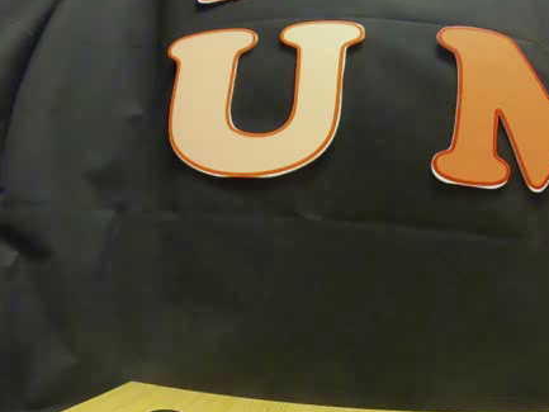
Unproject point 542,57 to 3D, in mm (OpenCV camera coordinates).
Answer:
(441, -339, 564)

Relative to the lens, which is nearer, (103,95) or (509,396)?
(509,396)

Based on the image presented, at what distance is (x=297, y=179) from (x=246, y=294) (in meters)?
0.212

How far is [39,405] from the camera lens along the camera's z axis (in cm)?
50.7

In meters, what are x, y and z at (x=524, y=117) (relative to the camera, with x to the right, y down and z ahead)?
(0.386, -0.191, 0.558)

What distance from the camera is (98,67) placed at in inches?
25.26

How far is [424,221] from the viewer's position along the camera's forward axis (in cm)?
57.1

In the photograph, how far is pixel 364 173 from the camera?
0.592 m

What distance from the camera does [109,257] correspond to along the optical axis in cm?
63.6

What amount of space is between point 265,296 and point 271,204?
15.7 cm

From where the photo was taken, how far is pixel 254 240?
2.010ft

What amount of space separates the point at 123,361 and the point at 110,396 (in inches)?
3.10

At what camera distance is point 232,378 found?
0.592 m

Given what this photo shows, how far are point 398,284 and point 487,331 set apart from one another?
0.170 m

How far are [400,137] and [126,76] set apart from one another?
1.582 feet

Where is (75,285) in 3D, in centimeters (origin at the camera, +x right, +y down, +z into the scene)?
(-32.4, 12.5, 59.0)

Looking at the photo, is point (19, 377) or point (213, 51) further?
point (213, 51)

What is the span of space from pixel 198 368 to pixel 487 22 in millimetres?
848

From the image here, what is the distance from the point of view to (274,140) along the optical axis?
613mm

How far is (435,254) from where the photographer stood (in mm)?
566
